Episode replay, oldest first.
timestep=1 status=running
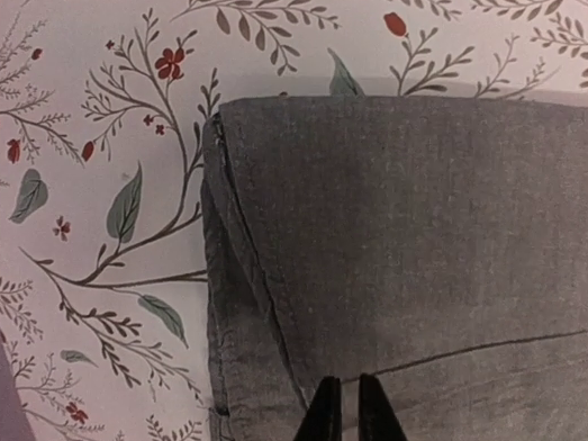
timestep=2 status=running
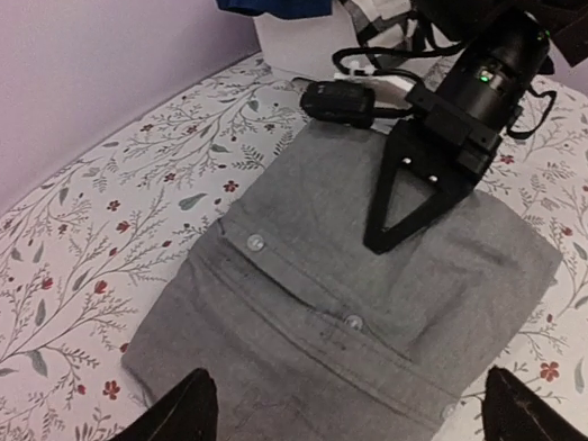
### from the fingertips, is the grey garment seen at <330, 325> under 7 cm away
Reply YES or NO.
NO

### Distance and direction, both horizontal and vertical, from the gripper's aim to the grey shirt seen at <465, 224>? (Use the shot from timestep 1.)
3.8 cm to the right and 2.6 cm up

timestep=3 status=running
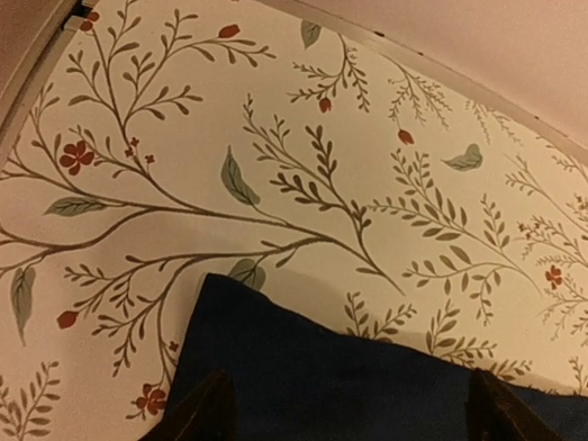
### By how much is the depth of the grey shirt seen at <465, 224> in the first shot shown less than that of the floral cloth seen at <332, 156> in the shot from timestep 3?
5.3 cm

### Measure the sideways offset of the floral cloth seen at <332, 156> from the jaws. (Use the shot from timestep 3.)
0.9 cm to the left

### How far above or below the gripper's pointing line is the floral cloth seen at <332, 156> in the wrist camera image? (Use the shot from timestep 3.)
2.8 cm up

